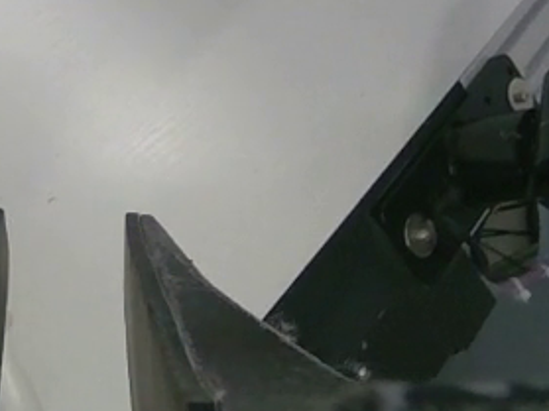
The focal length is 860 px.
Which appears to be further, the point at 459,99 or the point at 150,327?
the point at 459,99

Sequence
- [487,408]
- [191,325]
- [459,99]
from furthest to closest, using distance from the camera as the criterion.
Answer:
[459,99] > [191,325] > [487,408]

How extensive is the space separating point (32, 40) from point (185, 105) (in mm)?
104

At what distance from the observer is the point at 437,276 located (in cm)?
62.9

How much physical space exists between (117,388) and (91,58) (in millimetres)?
183

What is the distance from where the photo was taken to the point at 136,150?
48.3cm

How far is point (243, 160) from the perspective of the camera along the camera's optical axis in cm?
53.2

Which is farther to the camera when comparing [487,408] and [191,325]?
[191,325]

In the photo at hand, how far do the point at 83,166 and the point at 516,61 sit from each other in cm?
40.2

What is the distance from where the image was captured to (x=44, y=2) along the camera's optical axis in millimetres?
452

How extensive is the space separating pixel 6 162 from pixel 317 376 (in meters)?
0.378

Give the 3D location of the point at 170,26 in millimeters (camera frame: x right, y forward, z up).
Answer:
(-63, 505, 107)

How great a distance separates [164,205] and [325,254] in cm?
12.5

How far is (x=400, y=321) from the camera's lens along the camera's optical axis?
1.982ft

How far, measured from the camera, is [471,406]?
0.037m

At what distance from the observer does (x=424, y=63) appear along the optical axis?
2.131 ft

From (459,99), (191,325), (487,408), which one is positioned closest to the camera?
(487,408)

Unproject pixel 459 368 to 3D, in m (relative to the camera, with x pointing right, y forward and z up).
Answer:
(0.122, 0.643, -0.111)

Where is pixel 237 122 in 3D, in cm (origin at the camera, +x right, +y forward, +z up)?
(-2.5, 53.2, 5.1)

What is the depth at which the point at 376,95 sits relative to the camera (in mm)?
613

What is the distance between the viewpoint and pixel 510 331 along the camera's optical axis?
68.4 cm

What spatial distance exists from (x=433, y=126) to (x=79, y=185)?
28.6 cm

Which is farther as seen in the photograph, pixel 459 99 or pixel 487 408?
pixel 459 99
